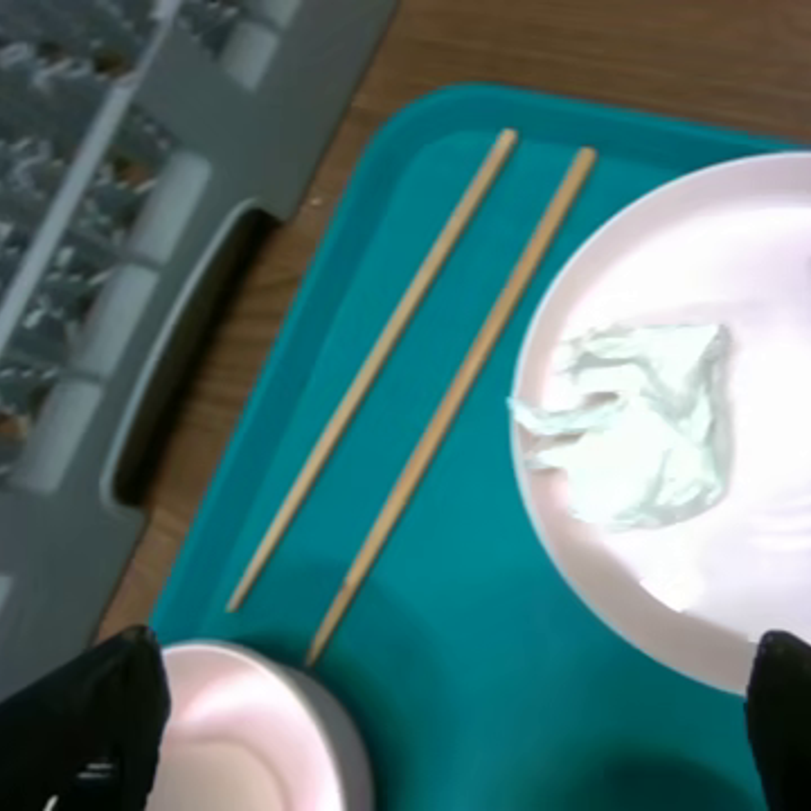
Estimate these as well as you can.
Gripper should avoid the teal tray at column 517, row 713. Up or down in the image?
up

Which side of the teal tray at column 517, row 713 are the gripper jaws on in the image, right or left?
left

